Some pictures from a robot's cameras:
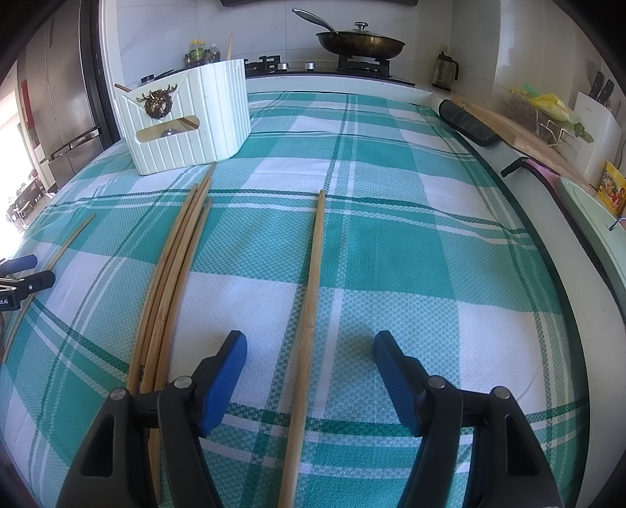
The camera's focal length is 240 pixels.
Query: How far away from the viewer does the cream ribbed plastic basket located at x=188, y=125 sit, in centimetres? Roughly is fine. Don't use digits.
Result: twenty-one centimetres
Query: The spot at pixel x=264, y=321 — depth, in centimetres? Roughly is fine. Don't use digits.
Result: thirteen centimetres
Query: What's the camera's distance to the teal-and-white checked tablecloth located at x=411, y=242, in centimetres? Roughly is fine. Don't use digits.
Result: seventeen centimetres
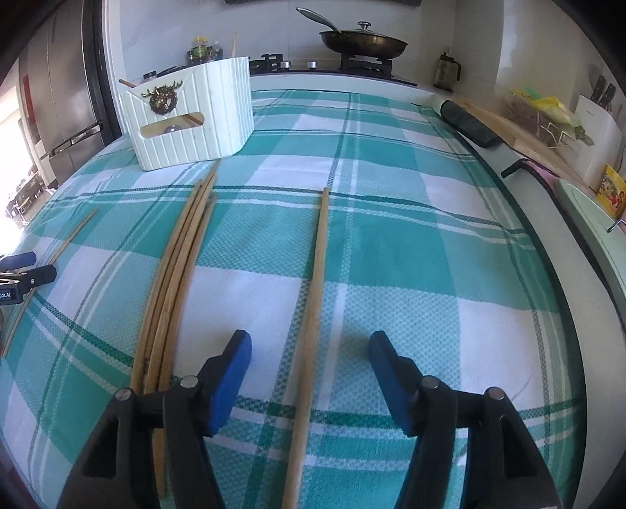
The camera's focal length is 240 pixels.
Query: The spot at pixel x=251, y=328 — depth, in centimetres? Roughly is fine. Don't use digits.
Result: thirteen centimetres
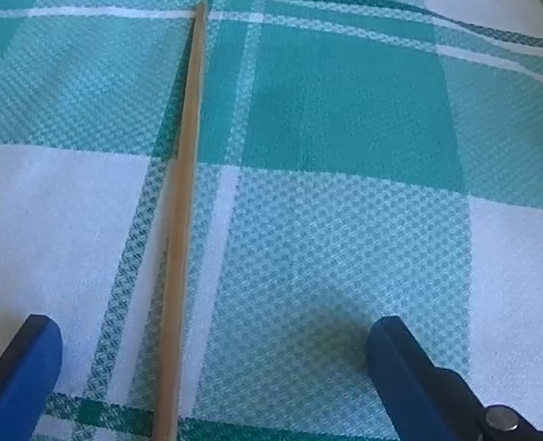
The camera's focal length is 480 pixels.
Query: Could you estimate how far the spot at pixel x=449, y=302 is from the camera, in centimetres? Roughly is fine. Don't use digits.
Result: thirteen centimetres
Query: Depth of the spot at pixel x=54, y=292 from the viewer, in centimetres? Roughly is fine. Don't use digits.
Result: twelve centimetres
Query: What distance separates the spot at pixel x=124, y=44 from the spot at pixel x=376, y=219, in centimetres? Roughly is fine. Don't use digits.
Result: twelve centimetres
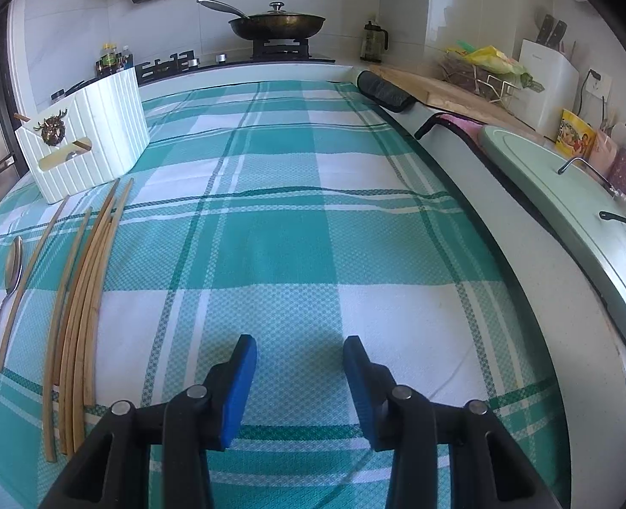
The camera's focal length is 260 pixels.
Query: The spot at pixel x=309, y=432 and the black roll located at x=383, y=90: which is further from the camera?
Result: the black roll located at x=383, y=90
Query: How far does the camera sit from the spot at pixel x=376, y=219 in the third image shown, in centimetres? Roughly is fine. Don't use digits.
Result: fourteen centimetres
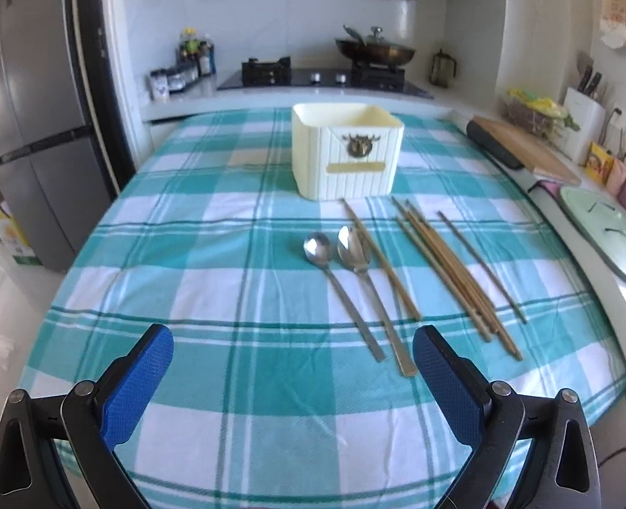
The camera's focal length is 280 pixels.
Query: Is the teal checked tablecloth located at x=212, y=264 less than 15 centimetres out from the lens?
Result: no
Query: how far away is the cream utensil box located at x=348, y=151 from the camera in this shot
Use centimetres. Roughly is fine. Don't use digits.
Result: thirty-nine centimetres
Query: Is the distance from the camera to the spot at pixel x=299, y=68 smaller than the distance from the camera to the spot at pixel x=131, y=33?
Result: no
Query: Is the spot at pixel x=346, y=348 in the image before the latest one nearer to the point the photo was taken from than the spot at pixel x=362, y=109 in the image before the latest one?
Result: yes
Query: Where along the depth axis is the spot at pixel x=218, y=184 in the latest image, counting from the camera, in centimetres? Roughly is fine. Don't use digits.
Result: forty-seven centimetres
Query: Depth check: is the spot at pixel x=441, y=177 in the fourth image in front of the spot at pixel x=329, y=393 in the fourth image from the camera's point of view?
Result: no
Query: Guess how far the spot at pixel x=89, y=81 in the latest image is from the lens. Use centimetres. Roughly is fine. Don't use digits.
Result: fifty-four centimetres
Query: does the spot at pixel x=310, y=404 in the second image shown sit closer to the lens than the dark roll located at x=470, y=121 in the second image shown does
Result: yes
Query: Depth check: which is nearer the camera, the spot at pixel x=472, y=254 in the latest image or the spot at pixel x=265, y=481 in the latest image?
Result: the spot at pixel x=265, y=481 in the latest image
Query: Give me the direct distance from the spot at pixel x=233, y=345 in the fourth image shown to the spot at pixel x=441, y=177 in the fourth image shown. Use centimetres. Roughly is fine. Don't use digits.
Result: twenty-four centimetres
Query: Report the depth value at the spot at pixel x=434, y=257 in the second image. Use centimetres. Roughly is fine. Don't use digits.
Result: sixteen centimetres
